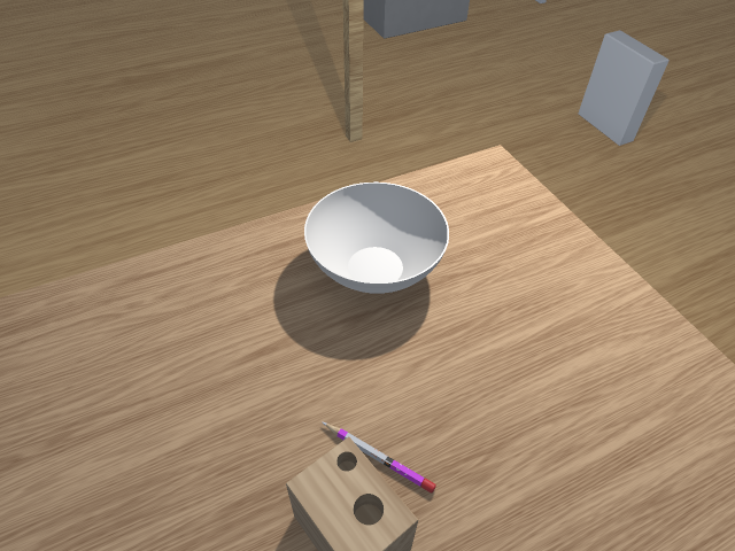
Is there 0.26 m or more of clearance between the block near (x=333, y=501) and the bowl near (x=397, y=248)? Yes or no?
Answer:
No
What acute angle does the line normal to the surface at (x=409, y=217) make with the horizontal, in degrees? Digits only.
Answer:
36
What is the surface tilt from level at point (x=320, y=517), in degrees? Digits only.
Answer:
1
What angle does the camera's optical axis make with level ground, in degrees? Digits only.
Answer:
49
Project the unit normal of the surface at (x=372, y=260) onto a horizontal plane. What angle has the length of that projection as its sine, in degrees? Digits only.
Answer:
0
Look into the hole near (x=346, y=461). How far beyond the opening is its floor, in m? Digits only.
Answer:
0.02
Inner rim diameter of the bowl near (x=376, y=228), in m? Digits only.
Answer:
0.15
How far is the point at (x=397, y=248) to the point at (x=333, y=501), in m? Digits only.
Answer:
0.33
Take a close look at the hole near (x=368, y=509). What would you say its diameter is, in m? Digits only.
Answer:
0.02
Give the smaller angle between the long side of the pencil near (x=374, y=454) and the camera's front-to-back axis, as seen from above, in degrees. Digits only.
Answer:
59
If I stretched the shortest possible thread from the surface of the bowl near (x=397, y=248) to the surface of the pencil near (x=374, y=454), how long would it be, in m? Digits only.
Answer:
0.13
